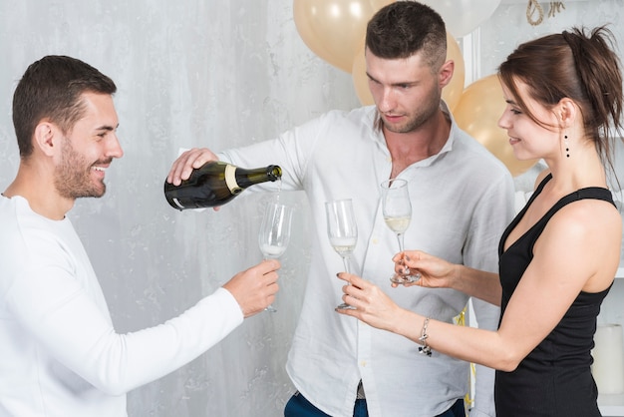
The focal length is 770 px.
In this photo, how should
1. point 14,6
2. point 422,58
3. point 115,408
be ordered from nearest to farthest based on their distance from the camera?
point 115,408 < point 422,58 < point 14,6

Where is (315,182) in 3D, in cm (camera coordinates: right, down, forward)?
(1, -7, 193)

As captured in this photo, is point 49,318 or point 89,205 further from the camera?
point 89,205

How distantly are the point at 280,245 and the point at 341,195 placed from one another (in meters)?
0.40

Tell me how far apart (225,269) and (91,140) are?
4.40 feet

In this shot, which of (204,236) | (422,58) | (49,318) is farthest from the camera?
(204,236)

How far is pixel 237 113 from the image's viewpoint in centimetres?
274

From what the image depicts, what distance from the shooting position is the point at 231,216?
2.76 meters

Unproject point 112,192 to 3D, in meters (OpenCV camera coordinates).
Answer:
(-0.62, -0.05, 2.38)

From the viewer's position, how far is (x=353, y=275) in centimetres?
146

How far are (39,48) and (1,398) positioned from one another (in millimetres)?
1179

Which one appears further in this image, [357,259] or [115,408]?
[357,259]

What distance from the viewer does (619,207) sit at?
107 inches

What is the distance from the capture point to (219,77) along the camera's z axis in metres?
2.68

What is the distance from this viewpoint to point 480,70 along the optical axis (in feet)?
9.86

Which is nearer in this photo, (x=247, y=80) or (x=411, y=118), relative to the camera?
(x=411, y=118)

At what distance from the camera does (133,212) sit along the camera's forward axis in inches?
96.2

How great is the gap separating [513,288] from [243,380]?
156 centimetres

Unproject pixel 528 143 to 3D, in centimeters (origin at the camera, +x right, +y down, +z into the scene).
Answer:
(41, -12, 144)

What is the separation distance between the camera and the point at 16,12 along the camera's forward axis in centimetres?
216

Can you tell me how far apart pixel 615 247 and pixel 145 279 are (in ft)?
5.14

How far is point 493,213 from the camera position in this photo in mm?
1770

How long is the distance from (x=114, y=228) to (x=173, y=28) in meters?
0.68
